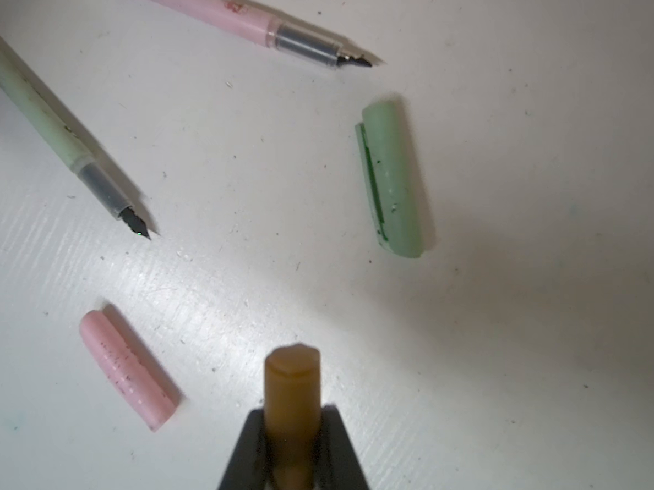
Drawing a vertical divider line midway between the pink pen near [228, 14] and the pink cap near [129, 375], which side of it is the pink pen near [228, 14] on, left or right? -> Right.
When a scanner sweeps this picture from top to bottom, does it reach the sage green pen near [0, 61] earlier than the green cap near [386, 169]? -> Yes.
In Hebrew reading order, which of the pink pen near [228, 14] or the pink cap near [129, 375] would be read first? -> The pink pen.
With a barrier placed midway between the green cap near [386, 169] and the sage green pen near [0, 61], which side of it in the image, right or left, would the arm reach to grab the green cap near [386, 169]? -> Right.
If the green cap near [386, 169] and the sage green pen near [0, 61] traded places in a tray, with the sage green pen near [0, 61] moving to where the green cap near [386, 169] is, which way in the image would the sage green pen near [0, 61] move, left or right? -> Right.
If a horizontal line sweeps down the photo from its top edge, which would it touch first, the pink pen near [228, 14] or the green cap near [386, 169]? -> The pink pen.
